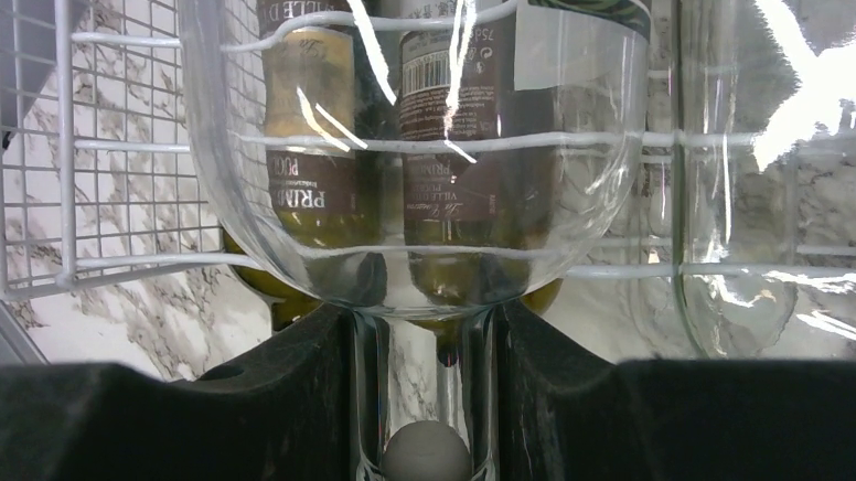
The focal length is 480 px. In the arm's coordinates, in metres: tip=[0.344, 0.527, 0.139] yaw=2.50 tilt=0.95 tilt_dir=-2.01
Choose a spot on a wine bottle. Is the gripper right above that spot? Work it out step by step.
Wine bottle: at (479, 194)
Going straight down, the gripper lands at: (496, 263)
Offset right in the picture ≈ 0.023 m (measured parallel to the ground, though from here the point appears left of the landing spot)
Offset up in the picture ≈ 0.023 m
Picture right, in the arm's axes = (cos(yaw), sin(yaw)) = (cos(2.50), sin(2.50)) = (-0.801, 0.598)
Picture up, in the arm's axes = (-sin(yaw), cos(yaw)) = (-0.598, -0.801)
Move = offset right * picture right + offset up * picture up = 0.023 * (-0.801, 0.598) + 0.023 * (-0.598, -0.801) = (-0.032, -0.005) m
Target = tip + move = (0.344, 0.527) + (-0.032, -0.005) = (0.312, 0.522) m
Distance to move = sqrt((-0.032)^2 + (-0.005)^2) = 0.032 m
Lined up (within 0.02 m)? 0.032 >= 0.02, so no
